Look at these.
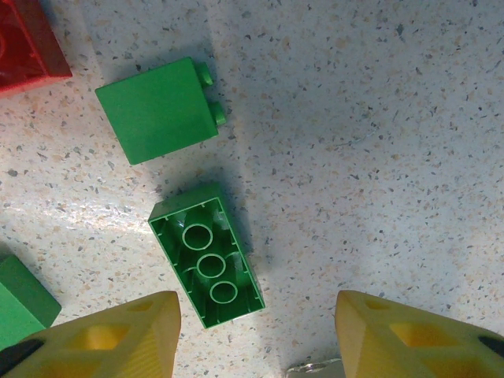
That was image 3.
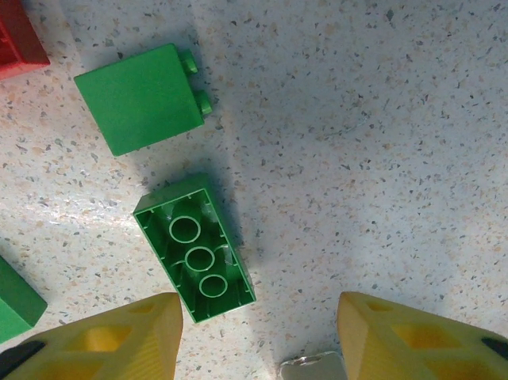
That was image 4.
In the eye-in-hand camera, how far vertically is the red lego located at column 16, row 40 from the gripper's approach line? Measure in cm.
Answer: up: 7.2 cm
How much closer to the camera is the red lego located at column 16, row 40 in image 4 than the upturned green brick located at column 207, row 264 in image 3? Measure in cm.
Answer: 4.5 cm
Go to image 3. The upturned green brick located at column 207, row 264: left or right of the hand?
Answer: left
